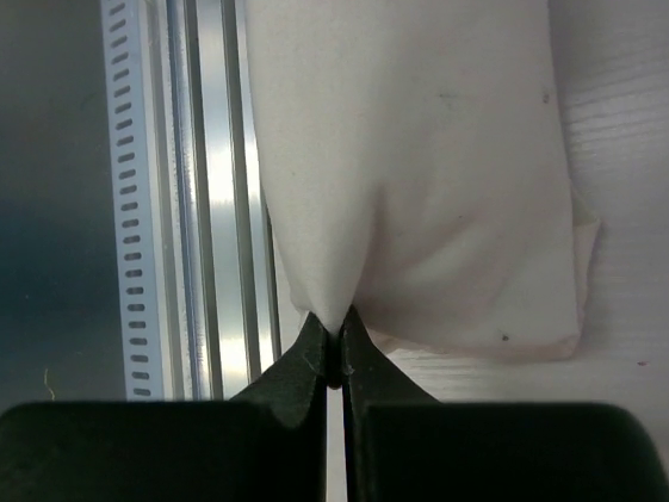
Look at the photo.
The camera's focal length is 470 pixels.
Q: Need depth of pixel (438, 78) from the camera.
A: 16.7 centimeters
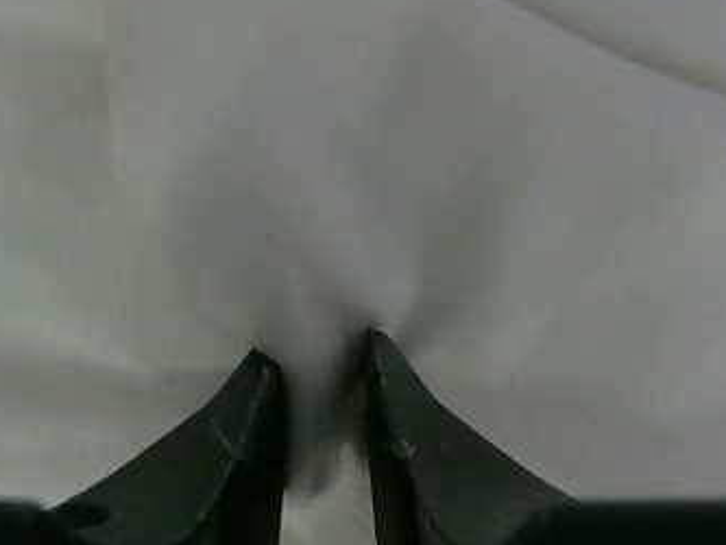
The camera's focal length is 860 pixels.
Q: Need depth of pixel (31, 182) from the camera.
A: 13.4 centimeters
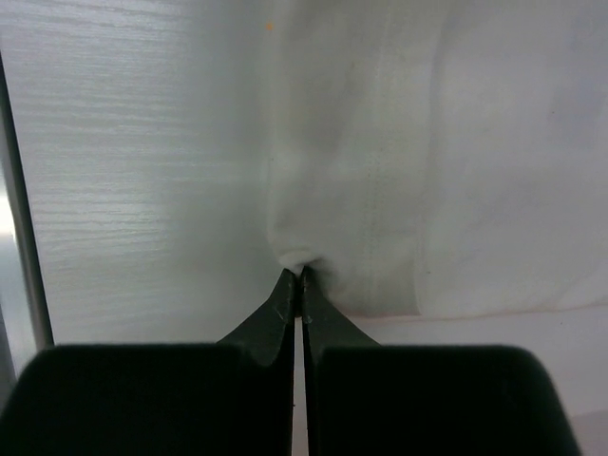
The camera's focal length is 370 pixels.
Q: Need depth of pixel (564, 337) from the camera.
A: 20.3 centimeters
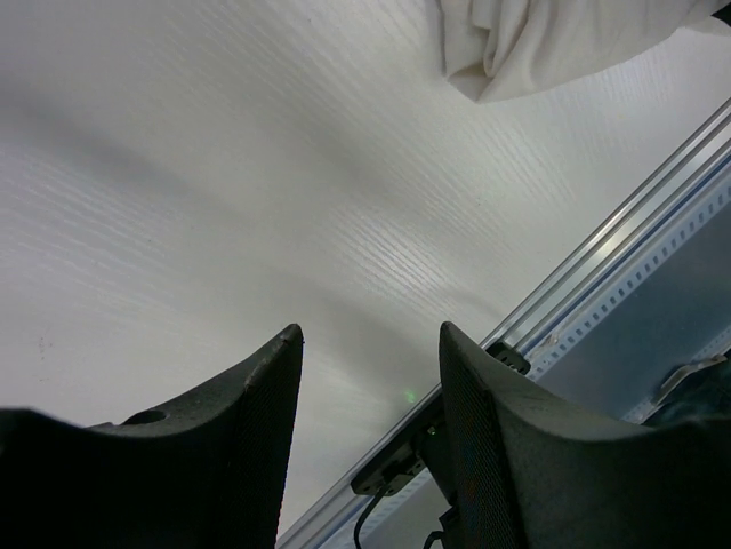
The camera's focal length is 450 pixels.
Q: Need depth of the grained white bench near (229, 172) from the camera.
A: 19.9 centimeters
